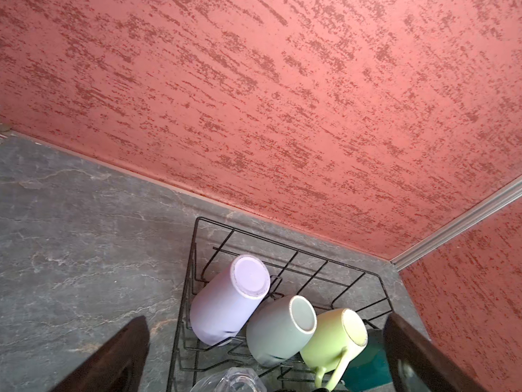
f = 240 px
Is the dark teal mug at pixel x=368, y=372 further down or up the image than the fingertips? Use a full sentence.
The dark teal mug at pixel x=368, y=372 is further down in the image.

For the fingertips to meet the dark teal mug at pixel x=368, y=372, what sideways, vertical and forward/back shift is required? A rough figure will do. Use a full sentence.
The gripper-frame move from the fingertips to the dark teal mug at pixel x=368, y=372 is 180 mm right, 366 mm down and 176 mm forward.

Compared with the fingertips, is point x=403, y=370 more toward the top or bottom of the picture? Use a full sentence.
Point x=403, y=370 is closer to the bottom edge than the fingertips.

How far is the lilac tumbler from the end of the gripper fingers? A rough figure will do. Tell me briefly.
Distance from the fingertips to the lilac tumbler: 241 mm.

